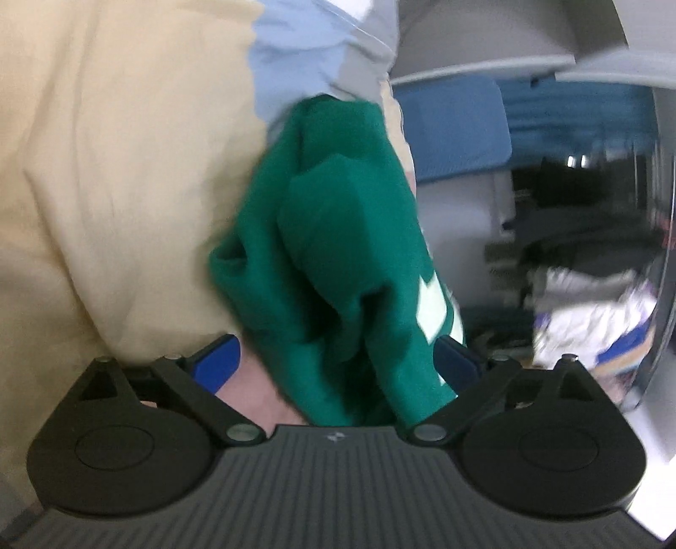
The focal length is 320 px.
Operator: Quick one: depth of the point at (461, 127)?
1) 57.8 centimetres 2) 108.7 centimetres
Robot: 2)
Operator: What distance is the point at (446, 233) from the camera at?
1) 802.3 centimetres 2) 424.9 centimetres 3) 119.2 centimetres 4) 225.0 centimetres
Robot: 4)
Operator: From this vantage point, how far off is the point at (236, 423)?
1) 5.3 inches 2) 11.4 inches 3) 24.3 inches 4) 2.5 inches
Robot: 4)
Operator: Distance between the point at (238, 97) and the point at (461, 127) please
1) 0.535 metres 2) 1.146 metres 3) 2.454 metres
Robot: 2)
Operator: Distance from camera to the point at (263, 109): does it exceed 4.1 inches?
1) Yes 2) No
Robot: 1)
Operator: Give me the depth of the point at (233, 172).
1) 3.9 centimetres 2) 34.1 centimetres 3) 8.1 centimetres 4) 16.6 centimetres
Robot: 4)
